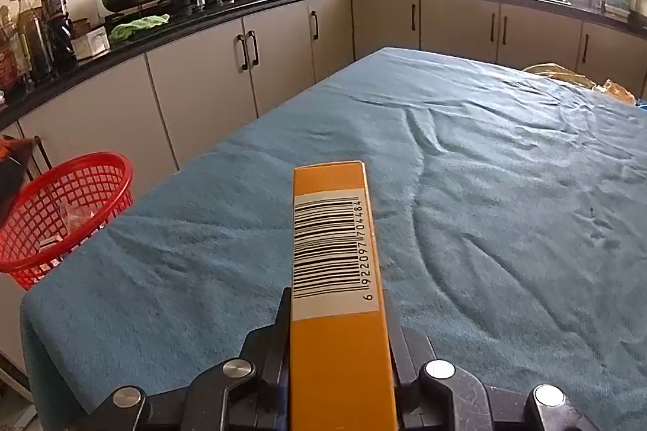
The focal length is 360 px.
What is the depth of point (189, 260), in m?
0.245
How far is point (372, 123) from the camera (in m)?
0.399
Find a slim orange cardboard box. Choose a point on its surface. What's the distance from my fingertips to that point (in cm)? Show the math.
Where the fingertips would meet: pixel (334, 304), depth ≈ 12.9 cm
Slim orange cardboard box: pixel (339, 329), depth ≈ 8.2 cm
Forward = object depth - fingertip depth = 8.2 - 12.9 = -4.7 cm
Right of the fingertips ≈ 0.1 cm
Down from the fingertips ≈ -0.7 cm
Total distance = √(forward² + right² + down²) = √((-4.7)² + 0.1² + (-0.7)²) = 4.8 cm
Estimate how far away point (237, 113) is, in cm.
120.6
